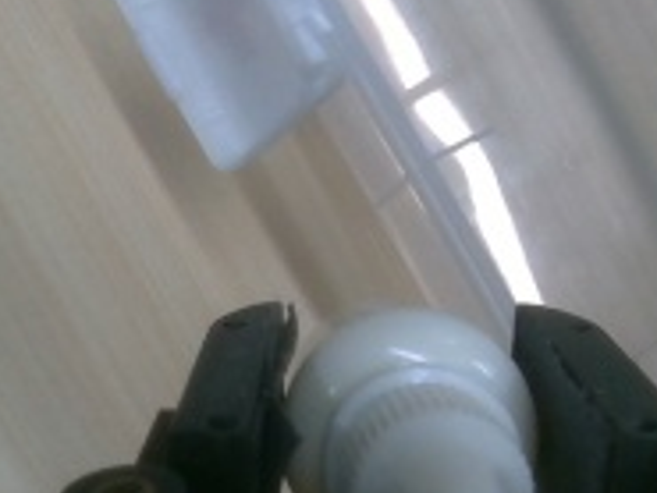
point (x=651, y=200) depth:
10.9 inches.
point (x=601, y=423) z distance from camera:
2.9 inches.
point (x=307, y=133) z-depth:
10.5 inches.
